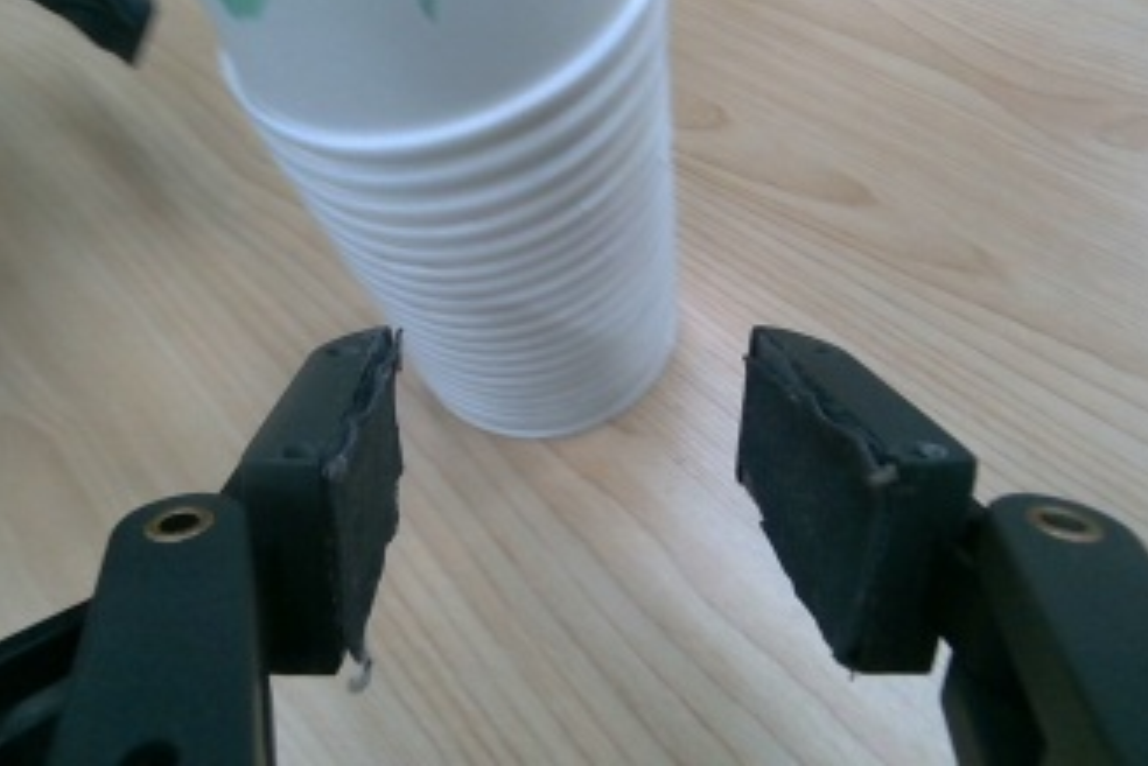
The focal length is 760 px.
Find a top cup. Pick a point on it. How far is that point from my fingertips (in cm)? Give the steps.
Where the fingertips would meet: at (569, 390), depth ≈ 11.2 cm
Top cup: at (404, 33), depth ≈ 9.3 cm
Forward = object depth - fingertip depth = 9.3 - 11.2 = -1.9 cm
Right of the fingertips ≈ -2.2 cm
Down from the fingertips ≈ -4.5 cm
Distance = sqrt(forward^2 + right^2 + down^2) = sqrt((-1.9)^2 + (-2.2)^2 + (-4.5)^2) = 5.4 cm
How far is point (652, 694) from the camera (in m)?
0.163
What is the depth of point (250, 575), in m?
0.062
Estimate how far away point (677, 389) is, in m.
0.195
